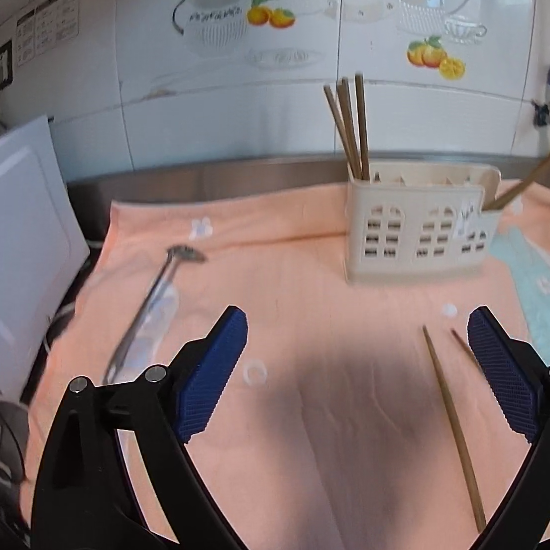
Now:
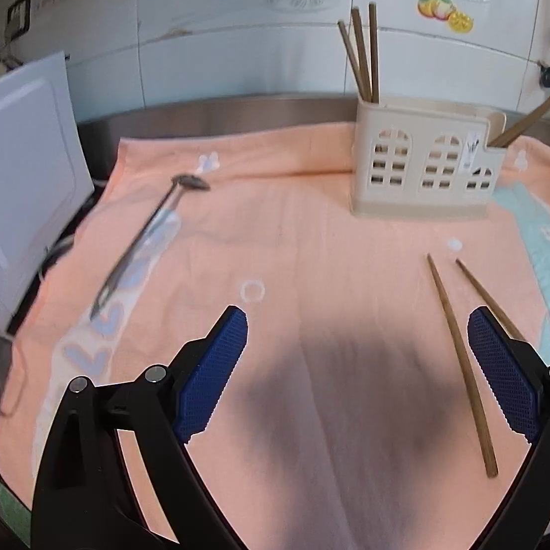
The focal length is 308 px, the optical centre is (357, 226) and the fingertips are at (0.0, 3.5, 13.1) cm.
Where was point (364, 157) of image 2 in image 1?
[357, 232]
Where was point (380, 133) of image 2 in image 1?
[372, 209]
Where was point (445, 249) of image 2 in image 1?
[440, 317]
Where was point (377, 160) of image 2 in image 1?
[370, 235]
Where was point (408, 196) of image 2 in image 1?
[402, 266]
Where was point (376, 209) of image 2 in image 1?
[371, 279]
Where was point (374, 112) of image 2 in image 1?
[365, 190]
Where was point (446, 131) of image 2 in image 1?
[439, 203]
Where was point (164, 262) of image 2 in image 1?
[167, 344]
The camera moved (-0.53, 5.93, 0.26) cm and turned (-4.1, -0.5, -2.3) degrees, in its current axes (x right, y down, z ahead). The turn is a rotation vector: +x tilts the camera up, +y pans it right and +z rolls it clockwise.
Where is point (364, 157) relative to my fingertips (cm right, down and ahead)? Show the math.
Same point in image 1: (357, 232)
Lens distortion: small
With the camera's turn undone = (357, 232) rotated by (4.1, 0.5, 2.3) degrees = (360, 210)
Parallax in y = 210 - 157 = 53 px
Pixels from centre = 210 - 226 = -16 px
Depth = (focal length * move down - pixels from centre * move ahead) / parallax = (308 * 5.93 - (-16) * 0.26) / 53 = (1826.44 - (-4.16)) / 53 = 1830.6 / 53 = 34.5 cm
Right of the camera: about 0.8 cm
Down from the camera: about -8.0 cm
From the fingertips = (right, down, depth) - fingertips = (0.8, -8.0, 34.5) - (0.0, 3.5, 13.1) = (0.8, -11.5, 21.4) cm
Between the fingers? no
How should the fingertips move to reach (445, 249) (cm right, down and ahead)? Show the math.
Same point in image 1: (440, 317)
Lens distortion: too large to triangulate
Depth by eye: about 34.7 cm
Right of the camera: about 10.2 cm
Down from the camera: about 2.6 cm
From the fingertips = (right, down, depth) - fingertips = (10.2, 2.6, 34.7) - (0.0, 3.5, 13.1) = (10.2, -0.9, 21.6) cm
Between the fingers? no
